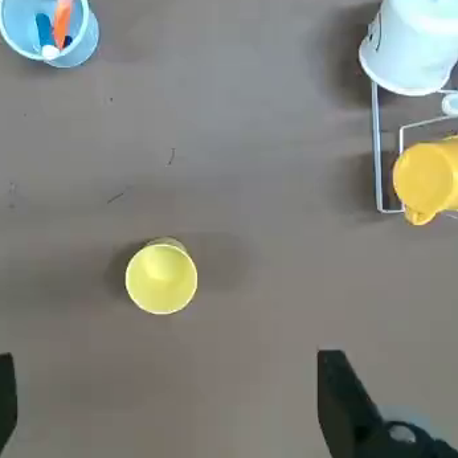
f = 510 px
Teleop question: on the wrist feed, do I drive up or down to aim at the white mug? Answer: Per the wrist feed, pointing the jaws at the white mug needs a move up.
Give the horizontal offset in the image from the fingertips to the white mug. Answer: The lateral offset of the white mug from the gripper fingertips is 8.3 in to the right.
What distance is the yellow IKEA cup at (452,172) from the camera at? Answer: Relative to the camera, the yellow IKEA cup at (452,172) sits at a depth of 18.0 in.
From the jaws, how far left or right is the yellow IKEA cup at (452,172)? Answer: Compared with the fingertips, the yellow IKEA cup at (452,172) sits off to the side by 9.2 in to the right.
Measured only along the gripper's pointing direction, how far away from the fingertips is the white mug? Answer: Depth-wise, along the approach, the white mug lies in front of the fingers by 12.3 in.
